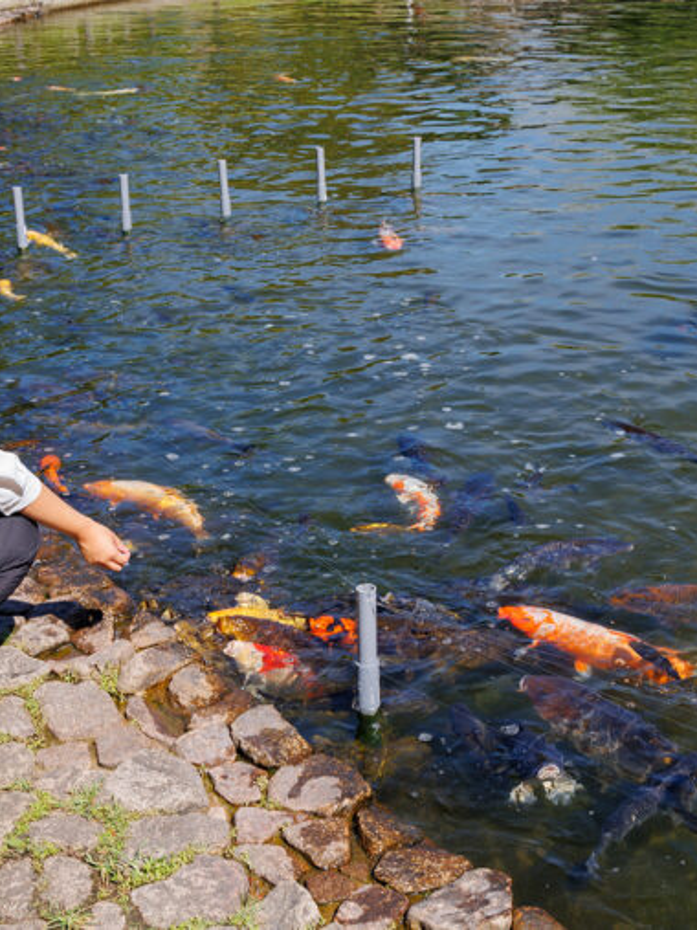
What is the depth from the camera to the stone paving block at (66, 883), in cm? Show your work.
Edges: (65, 855), (65, 911)
Real span across the line of sight ≈ 24.3 cm
Apparent span = 911 − 855 = 56 px
Focal length ≈ 1010 px
Distance = focal length × real span ÷ apparent span = 1010 × 24.3 ÷ 56 = 438.3 cm
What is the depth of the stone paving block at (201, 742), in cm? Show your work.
Edges: (174, 745), (234, 745)
Real span across the line of sight ≈ 32.6 cm
Apparent span = 234 − 174 = 60 px
Distance = focal length × real span ÷ apparent span = 1010 × 32.6 ÷ 60 = 548.8 cm
